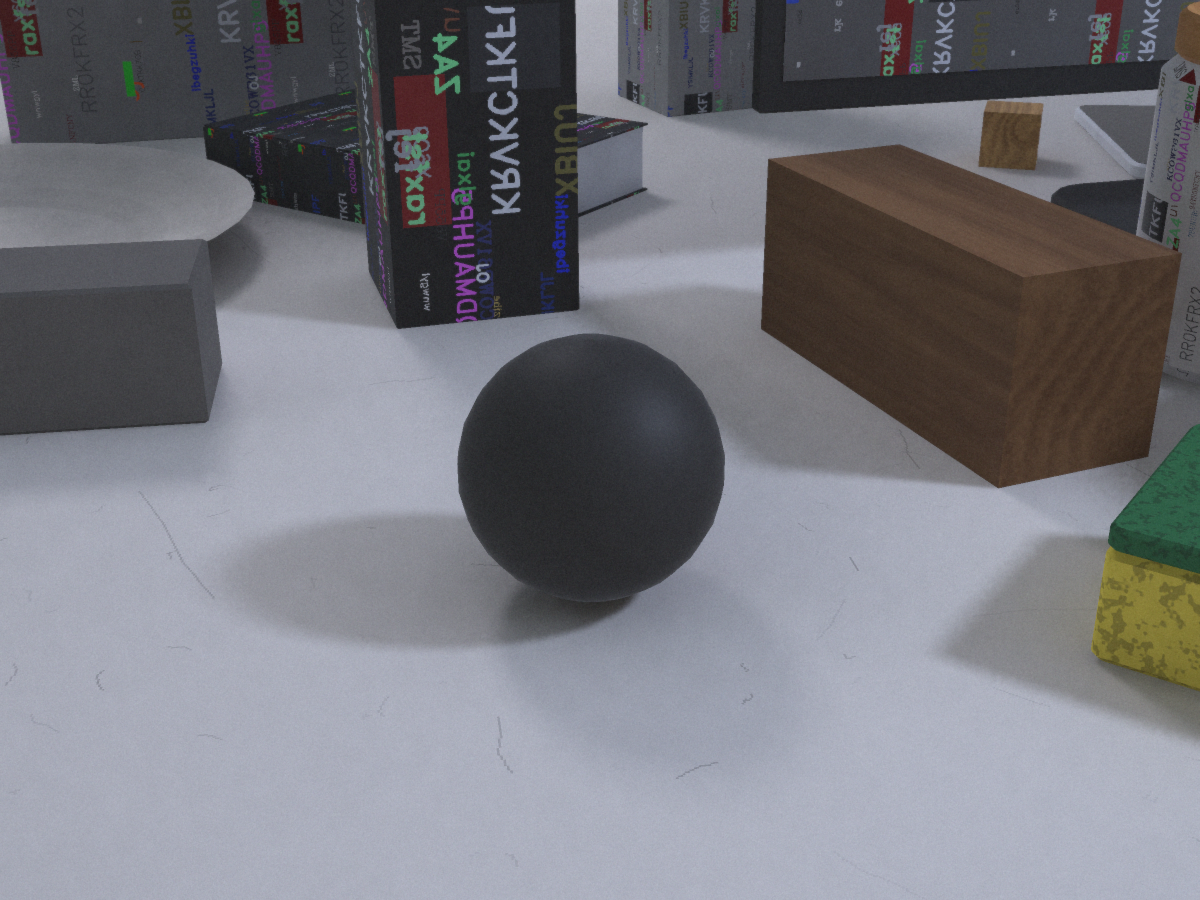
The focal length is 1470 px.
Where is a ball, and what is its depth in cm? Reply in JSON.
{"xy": [590, 467], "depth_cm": 33.5}
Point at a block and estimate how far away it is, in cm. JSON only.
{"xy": [969, 309], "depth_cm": 43.0}
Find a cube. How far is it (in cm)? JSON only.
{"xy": [1010, 135], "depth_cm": 76.3}
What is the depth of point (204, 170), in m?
0.696
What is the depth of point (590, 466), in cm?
33.5
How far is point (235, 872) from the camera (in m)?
0.284
